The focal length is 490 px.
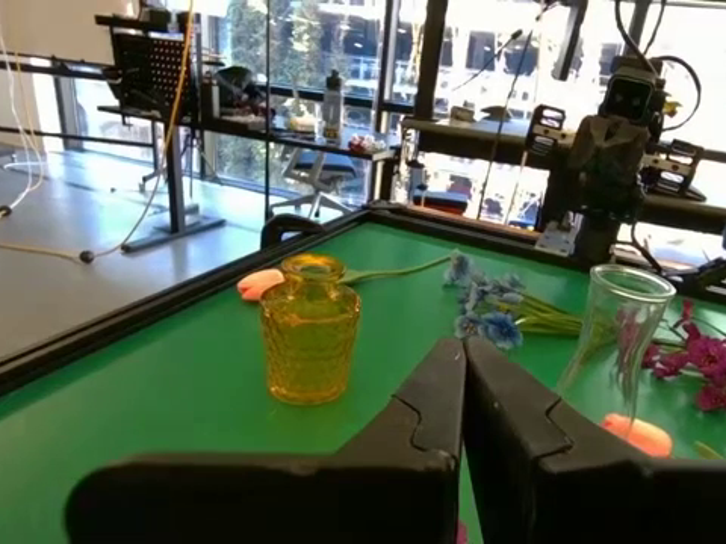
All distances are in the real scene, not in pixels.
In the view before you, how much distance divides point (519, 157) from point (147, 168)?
3.68 m

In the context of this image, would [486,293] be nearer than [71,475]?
No

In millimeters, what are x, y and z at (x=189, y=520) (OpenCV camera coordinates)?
(-13, 18, 37)

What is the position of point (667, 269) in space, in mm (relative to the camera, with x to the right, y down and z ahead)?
(447, -3, 671)

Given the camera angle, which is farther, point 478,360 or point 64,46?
point 64,46

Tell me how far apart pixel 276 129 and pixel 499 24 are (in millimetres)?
1748

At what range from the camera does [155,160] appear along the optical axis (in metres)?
3.93

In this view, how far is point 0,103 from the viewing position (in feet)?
13.14

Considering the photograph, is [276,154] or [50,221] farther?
[276,154]

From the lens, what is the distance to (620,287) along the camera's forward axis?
0.827 ft

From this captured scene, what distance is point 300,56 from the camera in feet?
12.09

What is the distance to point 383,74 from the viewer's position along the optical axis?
3.52m

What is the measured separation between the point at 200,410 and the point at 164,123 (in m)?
2.33

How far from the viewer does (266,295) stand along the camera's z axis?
0.36m

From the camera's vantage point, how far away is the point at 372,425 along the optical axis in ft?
0.22

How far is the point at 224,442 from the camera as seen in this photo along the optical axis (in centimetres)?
33.4

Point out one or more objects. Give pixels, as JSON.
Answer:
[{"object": "amber glass vase", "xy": [310, 333]}]

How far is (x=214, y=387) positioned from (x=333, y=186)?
3.29 meters
